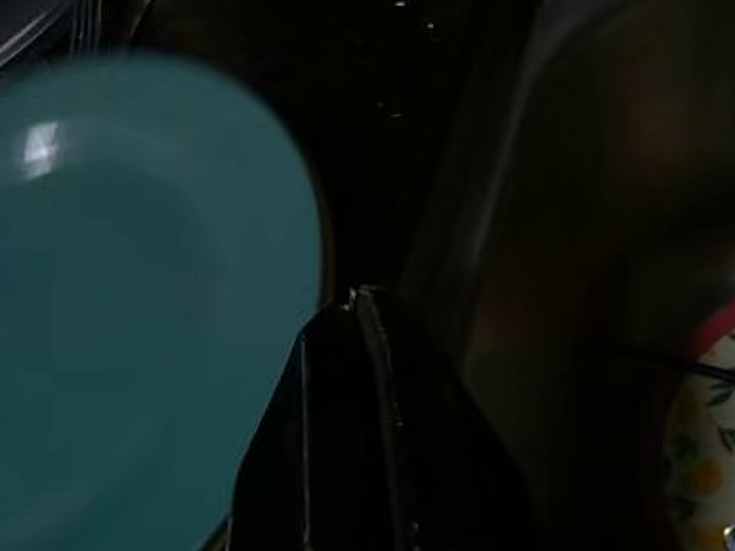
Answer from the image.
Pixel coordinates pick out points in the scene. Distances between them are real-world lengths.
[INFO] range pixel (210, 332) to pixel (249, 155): 54 mm
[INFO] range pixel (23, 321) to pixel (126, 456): 68 mm
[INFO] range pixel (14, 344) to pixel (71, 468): 52 mm
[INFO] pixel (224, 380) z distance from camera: 183 mm
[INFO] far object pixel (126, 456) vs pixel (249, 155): Pixel (249, 155)
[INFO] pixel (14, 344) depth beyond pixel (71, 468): 31 mm
